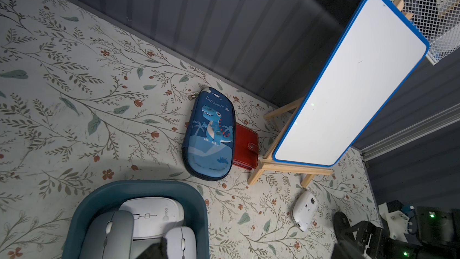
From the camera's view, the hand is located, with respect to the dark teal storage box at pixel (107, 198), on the right.
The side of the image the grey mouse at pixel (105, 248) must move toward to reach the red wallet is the right.
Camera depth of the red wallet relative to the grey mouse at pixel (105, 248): farther.
